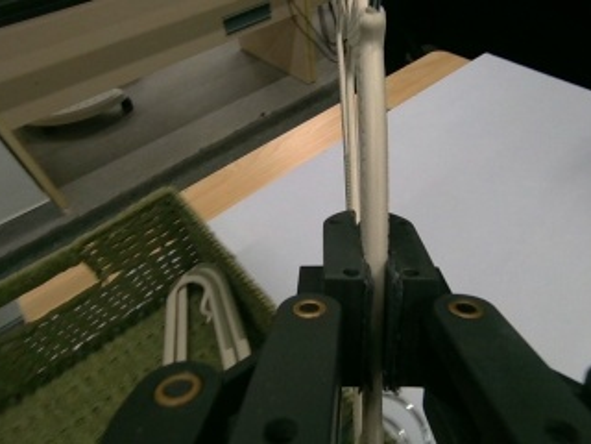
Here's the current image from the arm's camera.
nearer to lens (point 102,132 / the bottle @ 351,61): No bottle in this image.
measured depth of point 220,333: 32.9 centimetres.
